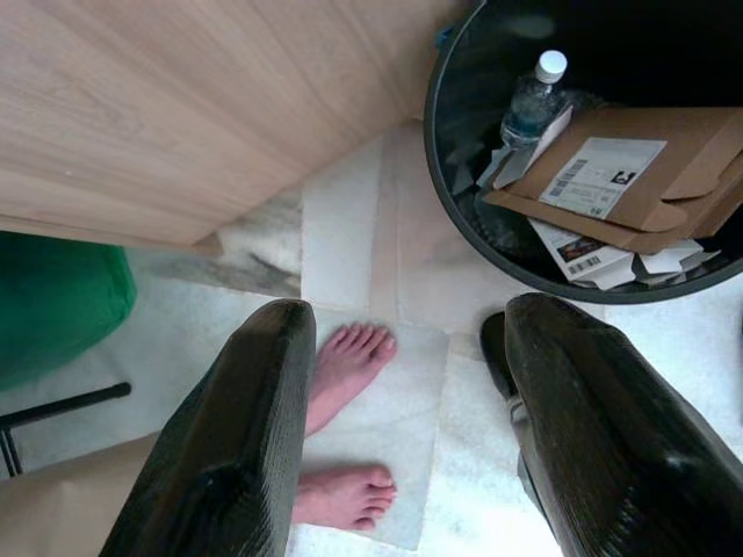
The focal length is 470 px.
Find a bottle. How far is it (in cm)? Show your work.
Location: (538, 99)
Opposite edges: (519, 148), (556, 52)
Apparent size = √((556 − 519)² + (148 − 52)²) = 103 px
Actual size ≈ 9.9 cm
Distance = focal length × actual size / apparent size = 470 × 9.9 / 103 = 45.2 cm
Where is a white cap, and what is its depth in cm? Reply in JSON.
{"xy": [553, 63], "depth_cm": 44.9}
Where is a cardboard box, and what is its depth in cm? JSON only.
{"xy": [651, 173], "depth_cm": 39.5}
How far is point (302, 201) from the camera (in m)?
0.700
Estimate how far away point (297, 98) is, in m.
0.415
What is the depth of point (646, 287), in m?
0.346
